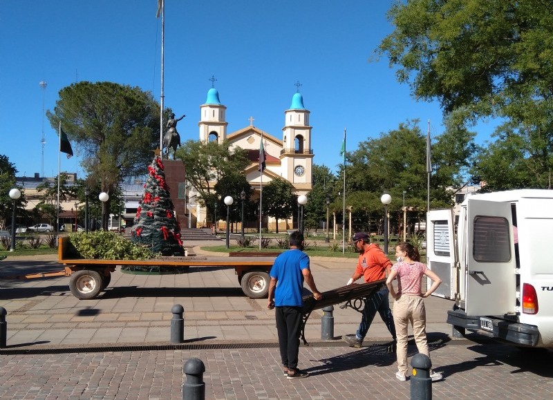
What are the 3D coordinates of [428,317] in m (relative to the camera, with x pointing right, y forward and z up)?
(3.03, 11.22, -2.34)

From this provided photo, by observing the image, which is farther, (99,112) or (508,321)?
(99,112)

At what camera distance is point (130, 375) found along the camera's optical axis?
6703 mm

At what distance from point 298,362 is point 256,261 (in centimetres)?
567

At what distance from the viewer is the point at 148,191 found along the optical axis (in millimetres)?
18312

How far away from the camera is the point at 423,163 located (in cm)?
3600

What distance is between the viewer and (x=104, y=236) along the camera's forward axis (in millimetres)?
13156

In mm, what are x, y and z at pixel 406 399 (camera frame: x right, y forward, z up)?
(1380, 5977, -2116)

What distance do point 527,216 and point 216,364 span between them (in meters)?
4.29

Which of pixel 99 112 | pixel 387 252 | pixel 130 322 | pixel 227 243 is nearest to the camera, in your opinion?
pixel 130 322

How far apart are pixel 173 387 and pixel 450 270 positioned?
4.42 meters

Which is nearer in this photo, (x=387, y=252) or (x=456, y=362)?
(x=456, y=362)

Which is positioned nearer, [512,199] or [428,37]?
[512,199]

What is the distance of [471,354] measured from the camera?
816cm

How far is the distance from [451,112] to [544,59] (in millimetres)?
4542

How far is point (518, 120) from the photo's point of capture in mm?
15250

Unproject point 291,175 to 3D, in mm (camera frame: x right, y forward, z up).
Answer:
(2002, 76000, 3259)

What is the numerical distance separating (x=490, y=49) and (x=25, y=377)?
14.3 metres

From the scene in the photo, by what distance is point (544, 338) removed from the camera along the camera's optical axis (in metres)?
6.51

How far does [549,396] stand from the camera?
244 inches

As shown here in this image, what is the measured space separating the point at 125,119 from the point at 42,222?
102 feet

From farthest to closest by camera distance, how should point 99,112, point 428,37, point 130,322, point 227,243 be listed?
1. point 99,112
2. point 227,243
3. point 428,37
4. point 130,322

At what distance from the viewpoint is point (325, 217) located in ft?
223
